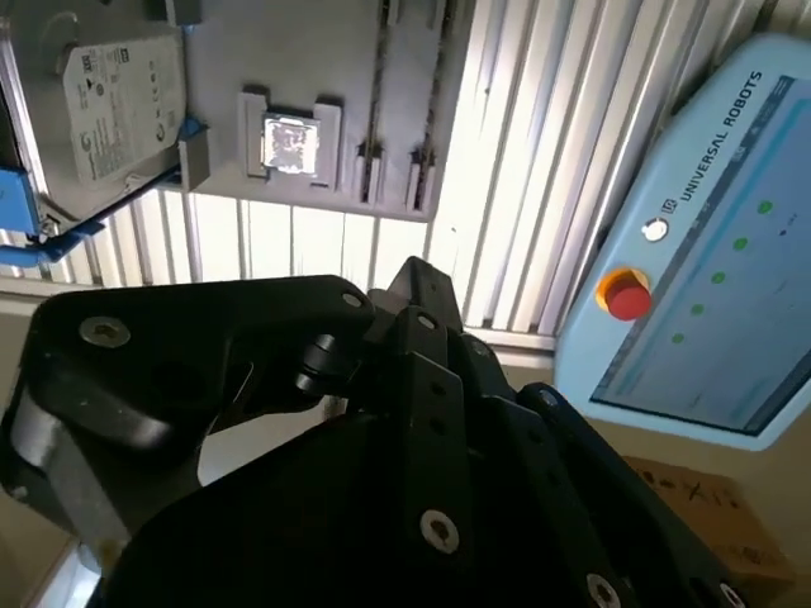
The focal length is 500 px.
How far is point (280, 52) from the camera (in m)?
0.305
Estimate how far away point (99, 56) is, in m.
0.224
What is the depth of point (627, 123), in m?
0.333
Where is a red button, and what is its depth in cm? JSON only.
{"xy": [626, 294], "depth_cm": 34.3}
